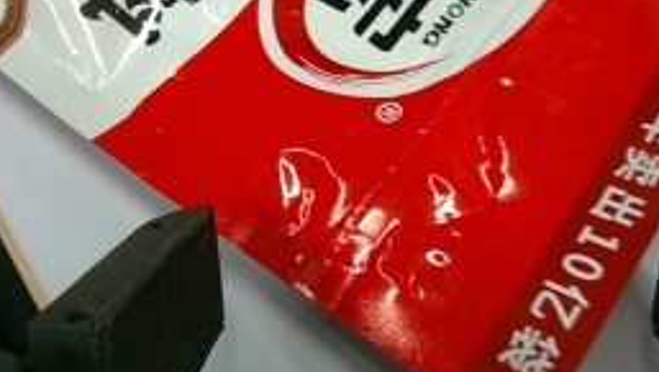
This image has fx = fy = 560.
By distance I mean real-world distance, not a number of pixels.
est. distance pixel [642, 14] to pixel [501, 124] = 4 centimetres
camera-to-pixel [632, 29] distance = 11 centimetres
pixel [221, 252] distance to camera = 12 centimetres
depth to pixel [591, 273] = 9 centimetres
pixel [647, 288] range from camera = 10 centimetres
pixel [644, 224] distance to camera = 8 centimetres
